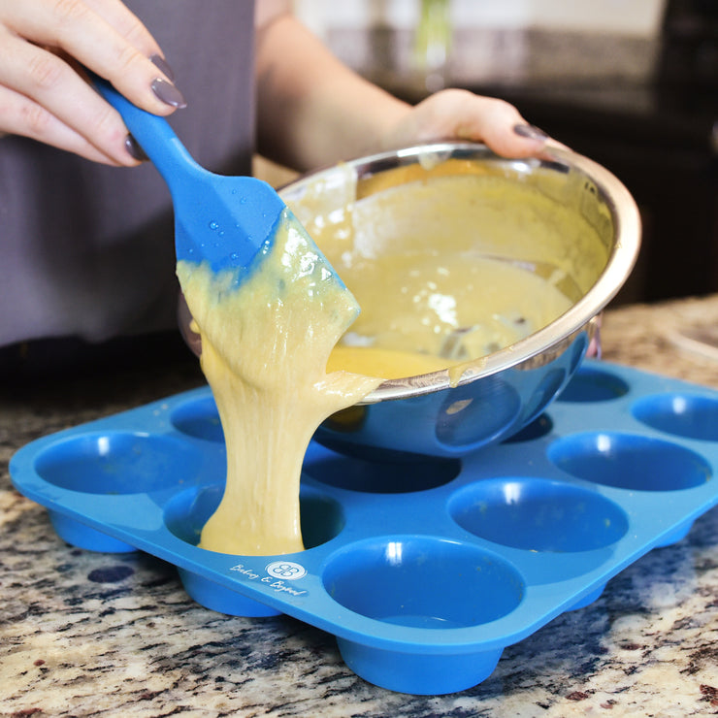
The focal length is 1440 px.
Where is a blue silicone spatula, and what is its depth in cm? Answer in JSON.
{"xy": [207, 197], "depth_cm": 53.4}
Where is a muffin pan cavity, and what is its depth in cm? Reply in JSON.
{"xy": [538, 514], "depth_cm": 57.3}
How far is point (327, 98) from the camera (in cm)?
74.8
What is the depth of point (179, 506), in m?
0.551
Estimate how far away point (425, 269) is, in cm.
67.5
